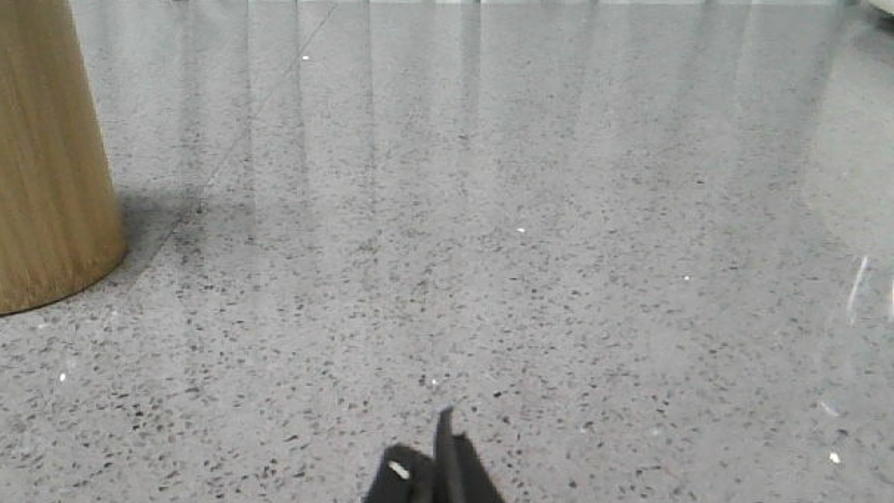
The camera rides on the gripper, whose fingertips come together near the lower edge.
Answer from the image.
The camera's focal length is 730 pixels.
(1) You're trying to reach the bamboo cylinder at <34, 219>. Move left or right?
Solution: left
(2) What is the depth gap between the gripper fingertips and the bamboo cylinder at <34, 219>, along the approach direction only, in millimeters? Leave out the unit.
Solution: 141
